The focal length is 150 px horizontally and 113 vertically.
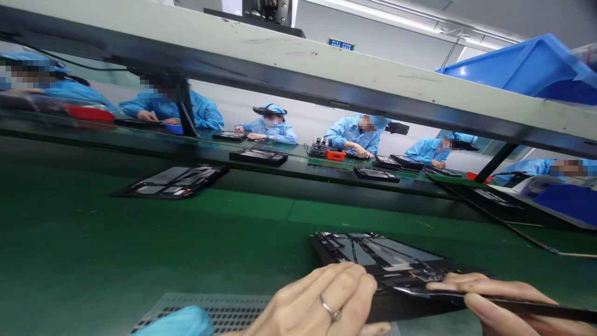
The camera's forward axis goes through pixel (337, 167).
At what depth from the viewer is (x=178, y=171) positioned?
51.1cm

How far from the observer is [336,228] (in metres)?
0.387

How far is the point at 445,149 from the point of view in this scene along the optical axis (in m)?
1.582

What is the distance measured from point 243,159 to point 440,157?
5.830ft

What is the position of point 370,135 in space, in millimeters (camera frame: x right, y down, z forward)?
(318, -416, 1438)

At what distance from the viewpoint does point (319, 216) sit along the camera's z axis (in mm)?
426

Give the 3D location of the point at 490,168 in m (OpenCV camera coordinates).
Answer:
(1.181, -0.001, 1.137)

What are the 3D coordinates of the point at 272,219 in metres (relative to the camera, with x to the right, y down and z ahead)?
(-0.166, 0.175, 0.382)

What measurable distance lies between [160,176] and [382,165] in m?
1.043

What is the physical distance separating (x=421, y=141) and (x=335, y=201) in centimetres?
112.0

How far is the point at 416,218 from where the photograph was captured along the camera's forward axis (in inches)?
20.55

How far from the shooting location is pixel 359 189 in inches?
50.09

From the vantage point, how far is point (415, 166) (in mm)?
1157

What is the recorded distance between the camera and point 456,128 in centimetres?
87.7

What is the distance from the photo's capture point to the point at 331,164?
1.038m
